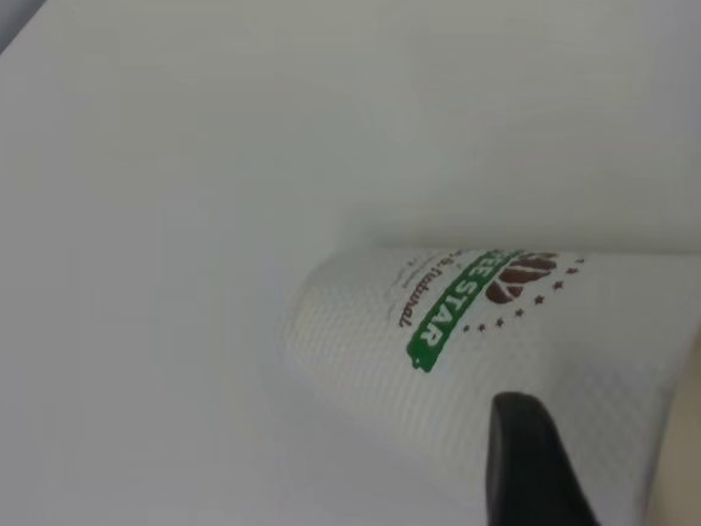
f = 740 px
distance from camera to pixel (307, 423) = 32.4 centimetres
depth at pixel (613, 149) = 24.5 centimetres
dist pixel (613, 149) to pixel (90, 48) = 27.5 centimetres
